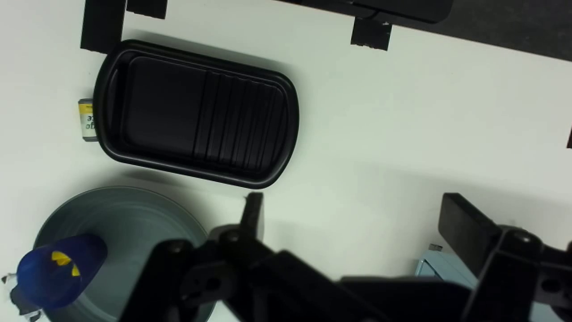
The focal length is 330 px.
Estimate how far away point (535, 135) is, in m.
0.453
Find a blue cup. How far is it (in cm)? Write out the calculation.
Position in the image: (58, 267)
Edge pixels: (53, 243), (74, 300)
Apparent span = √((74 - 53)² + (300 - 243)²) = 61 px
Real span ≈ 7.3 cm
Distance = focal length · real span / apparent span = 330 · 7.3 / 61 = 39.5 cm
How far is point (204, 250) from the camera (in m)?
0.116
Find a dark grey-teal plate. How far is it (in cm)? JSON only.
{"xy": [126, 213], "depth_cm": 45.5}
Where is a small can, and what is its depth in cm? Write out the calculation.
Position in the image: (86, 102)
Edge pixels: (84, 98), (90, 141)
Apparent span = √((90 - 84)² + (141 - 98)²) = 43 px
Real span ≈ 5.4 cm
Distance = focal length · real span / apparent span = 330 · 5.4 / 43 = 41.4 cm
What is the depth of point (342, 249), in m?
0.480
